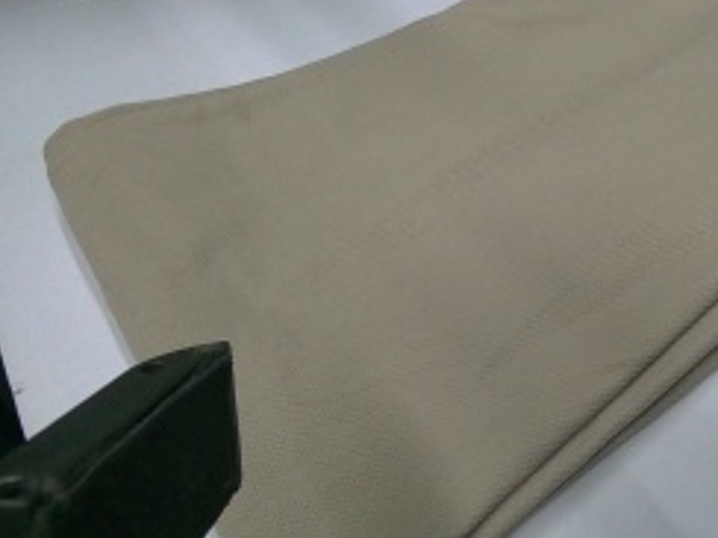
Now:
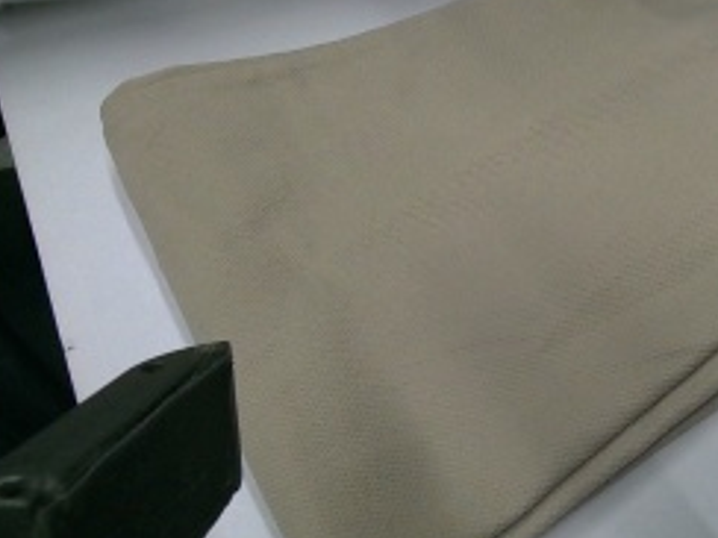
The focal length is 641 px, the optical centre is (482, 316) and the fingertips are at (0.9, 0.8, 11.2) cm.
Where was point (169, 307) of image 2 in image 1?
[118, 345]
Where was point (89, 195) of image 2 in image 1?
[35, 235]
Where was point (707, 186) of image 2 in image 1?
[639, 205]
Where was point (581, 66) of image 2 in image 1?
[517, 91]
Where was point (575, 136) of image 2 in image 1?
[513, 160]
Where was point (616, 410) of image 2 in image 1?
[558, 425]
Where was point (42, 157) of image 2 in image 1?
out of view
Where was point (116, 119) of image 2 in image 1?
[60, 159]
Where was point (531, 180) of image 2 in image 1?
[472, 205]
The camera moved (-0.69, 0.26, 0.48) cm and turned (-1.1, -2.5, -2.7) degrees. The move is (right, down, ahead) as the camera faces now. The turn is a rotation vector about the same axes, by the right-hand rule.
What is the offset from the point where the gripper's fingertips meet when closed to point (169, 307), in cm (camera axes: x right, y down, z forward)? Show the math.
In image 1: (118, 345)
Lens distortion: small, but the point shifts too little to triangulate reliably
Depth by eye ≈ 17.4 cm
Right of the camera = (x - centre x) · depth / focal length = (169 - 482) · 17.4 / 641 = -8.5 cm
Down from the camera = (y - centre y) · depth / focal length = (307 - 316) · 17.4 / 641 = -0.2 cm
Offset = (right, down, depth) - fingertips = (-8.5, -0.2, 17.4) - (0.9, 0.8, 11.2) = (-9.4, -1.0, 6.2) cm
Between the fingers? no
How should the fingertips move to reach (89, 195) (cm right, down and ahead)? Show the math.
In image 1: (35, 235)
Lens distortion: small, but the point shifts too little to triangulate reliably
Depth by eye ≈ 20.6 cm
Right of the camera ≈ -12.8 cm
Down from the camera ≈ -3.9 cm
Offset = (right, down, depth) - fingertips = (-12.8, -3.9, 20.6) - (0.9, 0.8, 11.2) = (-13.7, -4.7, 9.4) cm
Between the fingers? no
